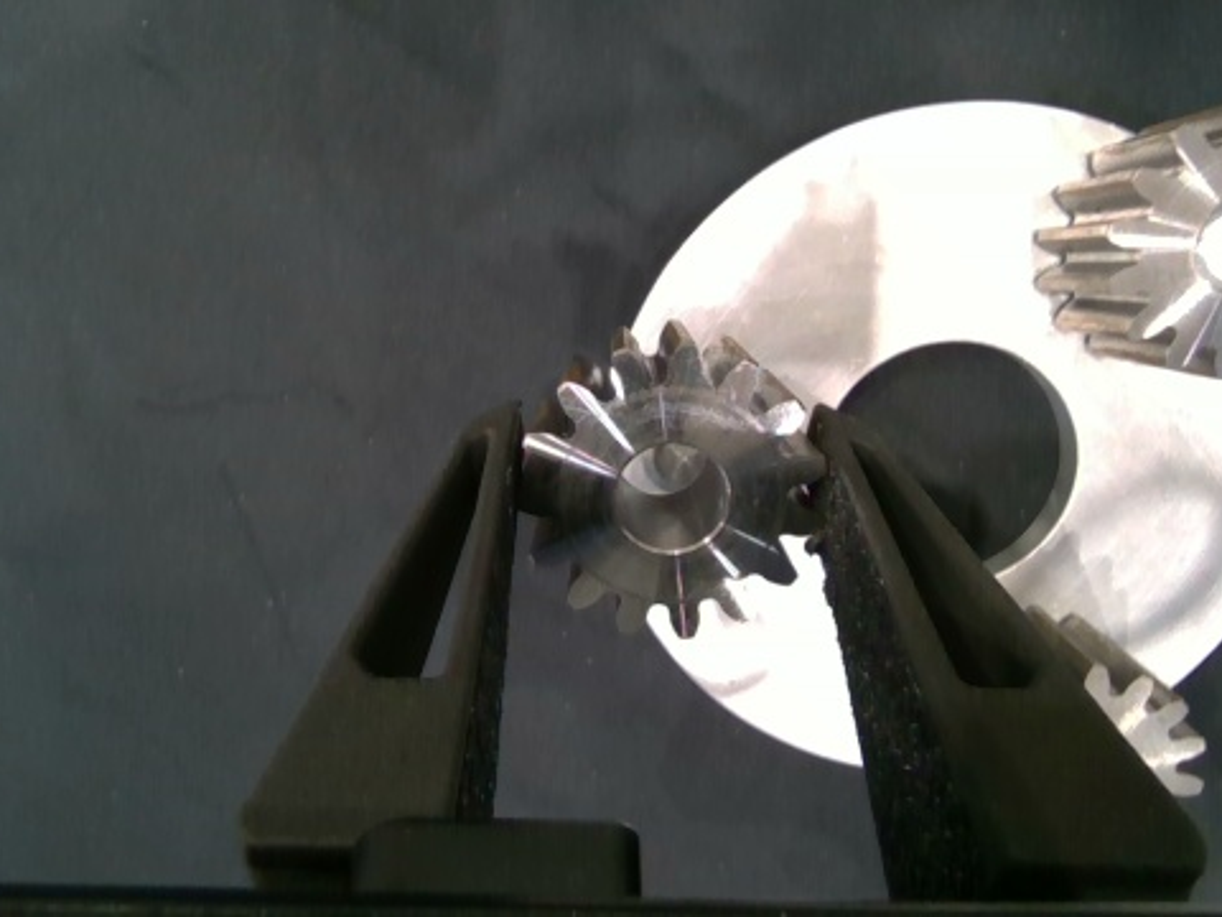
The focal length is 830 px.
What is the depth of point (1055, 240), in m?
0.15
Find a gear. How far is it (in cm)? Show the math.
Pixel: (1213, 238)
Opposite edges: (1209, 114), (1220, 376)
Size in the image = √((1220 − 1209)² + (376 − 114)²) = 262 px
Physical size ≈ 4.2 cm
Depth = focal length × physical size / size in the image = 830 × 4.2 / 262 = 13.3 cm
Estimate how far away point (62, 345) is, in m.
0.18
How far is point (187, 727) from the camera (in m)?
0.20
